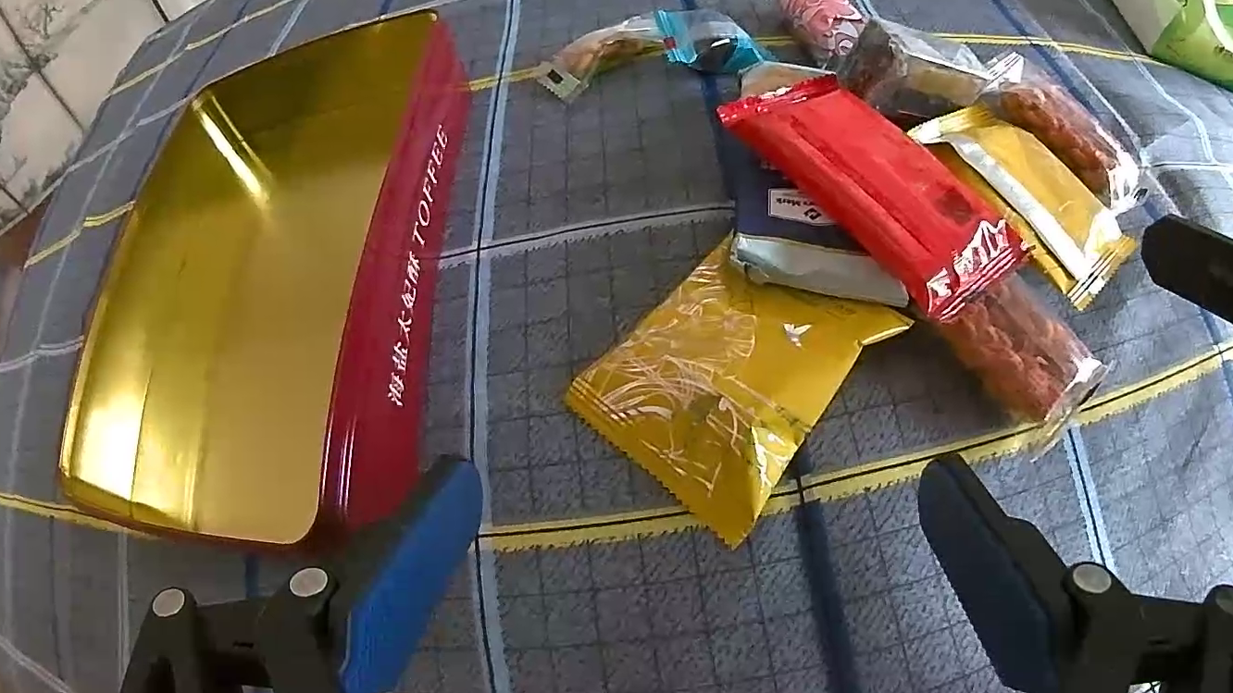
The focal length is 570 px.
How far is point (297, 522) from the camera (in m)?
0.157
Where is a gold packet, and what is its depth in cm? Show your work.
Position in the image: (722, 380)
Opposite edges: (649, 472), (791, 289)
Size in the image = √((791 - 649)² + (472 - 289)²) = 232 px
Actual size ≈ 7.3 cm
Distance from the camera = focal length × actual size / size in the image = 570 × 7.3 / 232 = 17.9 cm
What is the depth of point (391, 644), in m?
0.066
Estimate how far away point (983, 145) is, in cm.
20.8
